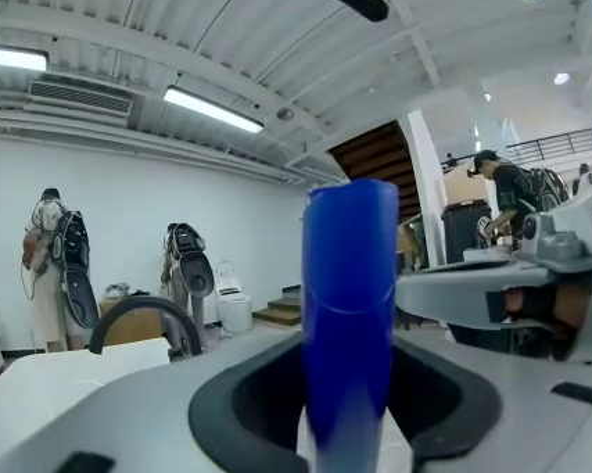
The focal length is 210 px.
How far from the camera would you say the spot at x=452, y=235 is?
I'd say 6.3 ft.
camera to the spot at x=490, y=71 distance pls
It's 4.1 ft away.
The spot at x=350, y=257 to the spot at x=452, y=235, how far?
I'd say 8.3 ft.
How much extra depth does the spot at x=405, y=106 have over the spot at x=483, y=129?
Around 2.0 ft deeper.
